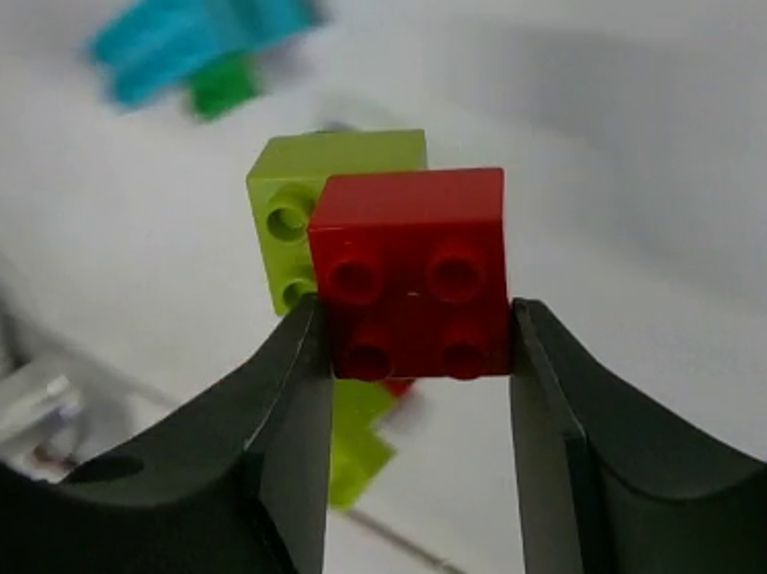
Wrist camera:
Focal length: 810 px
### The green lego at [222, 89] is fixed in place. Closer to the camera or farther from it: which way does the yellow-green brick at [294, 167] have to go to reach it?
farther

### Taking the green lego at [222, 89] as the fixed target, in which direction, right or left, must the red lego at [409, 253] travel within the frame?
left

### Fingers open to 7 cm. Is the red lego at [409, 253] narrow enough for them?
yes

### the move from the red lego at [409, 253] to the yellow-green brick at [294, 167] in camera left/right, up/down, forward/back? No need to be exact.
left by 2 cm, up by 1 cm, forward by 2 cm

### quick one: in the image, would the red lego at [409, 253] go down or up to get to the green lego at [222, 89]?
up

